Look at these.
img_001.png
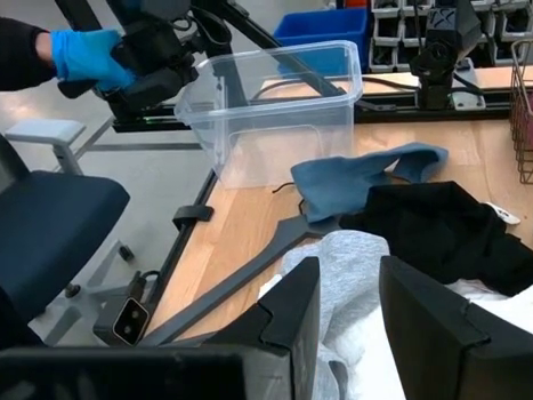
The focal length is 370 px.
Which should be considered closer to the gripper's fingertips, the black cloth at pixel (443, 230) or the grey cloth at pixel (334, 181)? The black cloth
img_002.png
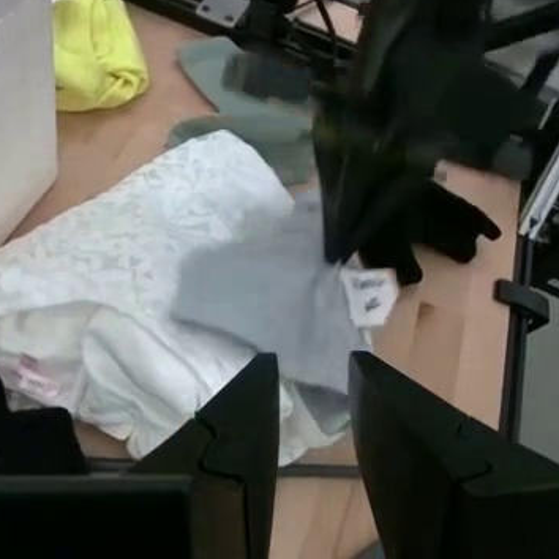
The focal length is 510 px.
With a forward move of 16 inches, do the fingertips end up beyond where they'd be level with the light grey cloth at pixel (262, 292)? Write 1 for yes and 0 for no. 1
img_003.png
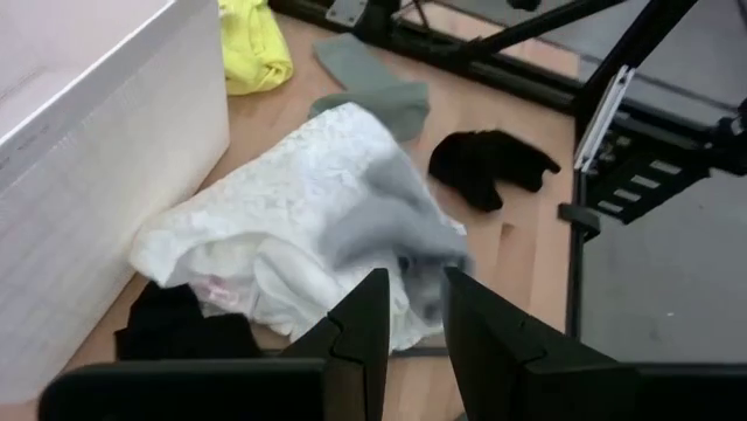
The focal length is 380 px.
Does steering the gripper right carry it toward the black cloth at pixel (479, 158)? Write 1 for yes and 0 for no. 1
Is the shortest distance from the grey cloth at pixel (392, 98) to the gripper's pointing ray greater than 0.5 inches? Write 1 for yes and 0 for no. 1
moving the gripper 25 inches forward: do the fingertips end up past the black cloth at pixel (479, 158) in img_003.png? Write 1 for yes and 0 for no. 1
